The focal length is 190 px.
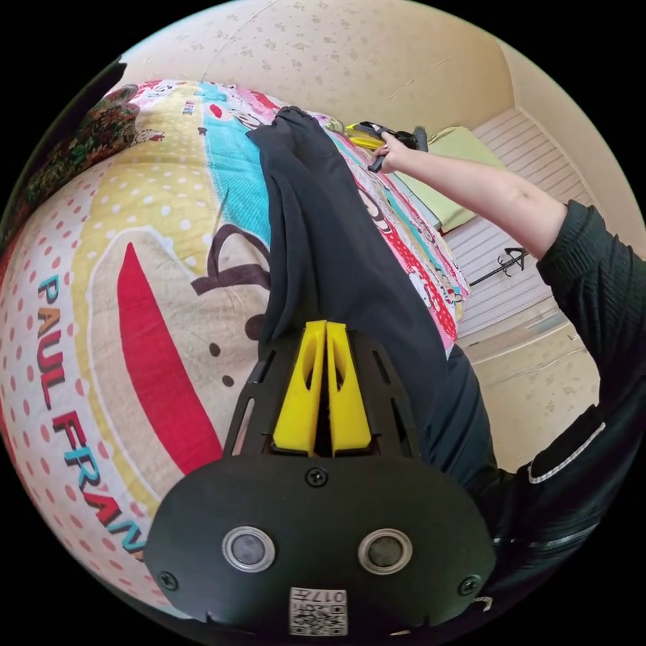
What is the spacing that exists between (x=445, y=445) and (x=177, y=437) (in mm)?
525

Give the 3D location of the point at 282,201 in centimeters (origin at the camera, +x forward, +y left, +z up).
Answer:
(17.7, 4.6, 13.9)

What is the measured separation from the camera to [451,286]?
0.615m

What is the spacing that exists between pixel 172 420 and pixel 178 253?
4.20 inches

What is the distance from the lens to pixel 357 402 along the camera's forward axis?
7.5cm

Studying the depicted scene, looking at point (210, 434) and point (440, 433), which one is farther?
point (440, 433)

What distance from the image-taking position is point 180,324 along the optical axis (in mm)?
91

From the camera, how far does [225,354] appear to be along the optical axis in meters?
0.102

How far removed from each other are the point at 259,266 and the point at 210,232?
2.00 inches

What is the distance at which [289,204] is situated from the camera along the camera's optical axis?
0.176 meters

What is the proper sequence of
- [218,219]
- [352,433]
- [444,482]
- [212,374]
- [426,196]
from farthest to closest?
[426,196] > [218,219] > [212,374] > [352,433] > [444,482]

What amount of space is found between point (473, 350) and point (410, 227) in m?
2.088

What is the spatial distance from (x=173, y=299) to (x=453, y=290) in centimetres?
77.9

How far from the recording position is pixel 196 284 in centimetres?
10.5

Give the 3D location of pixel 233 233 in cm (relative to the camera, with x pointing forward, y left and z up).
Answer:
(13.7, 7.7, 8.1)

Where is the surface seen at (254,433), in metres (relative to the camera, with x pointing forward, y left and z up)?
(0.062, 0.026, -0.039)

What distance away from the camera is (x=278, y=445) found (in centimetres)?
6.0

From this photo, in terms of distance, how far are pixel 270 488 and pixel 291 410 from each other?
32 millimetres

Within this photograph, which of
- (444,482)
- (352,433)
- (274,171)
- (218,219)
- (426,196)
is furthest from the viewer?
(426,196)

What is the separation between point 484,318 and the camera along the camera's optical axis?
2.009m

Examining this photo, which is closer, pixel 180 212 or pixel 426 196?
pixel 180 212

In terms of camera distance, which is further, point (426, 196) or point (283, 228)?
point (426, 196)

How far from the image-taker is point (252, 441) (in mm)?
59
